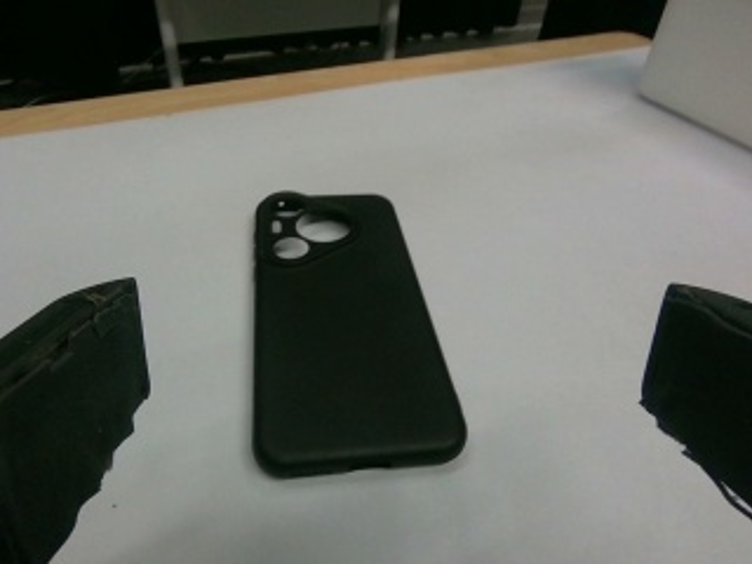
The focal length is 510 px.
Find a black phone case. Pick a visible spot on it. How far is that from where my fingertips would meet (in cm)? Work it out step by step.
Where the fingertips would meet: at (391, 316), depth ~ 11.4 cm
Black phone case: at (356, 400), depth ~ 19.3 cm
Forward = object depth - fingertip depth = 19.3 - 11.4 = 7.9 cm
Right of the fingertips ~ -0.7 cm
Down from the fingertips ~ 3.7 cm
Distance = sqrt(forward**2 + right**2 + down**2) = sqrt(7.9**2 + (-0.7)**2 + 3.7**2) = 8.8 cm
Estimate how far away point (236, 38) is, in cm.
163.6
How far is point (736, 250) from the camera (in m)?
0.290
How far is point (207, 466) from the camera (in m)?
0.181
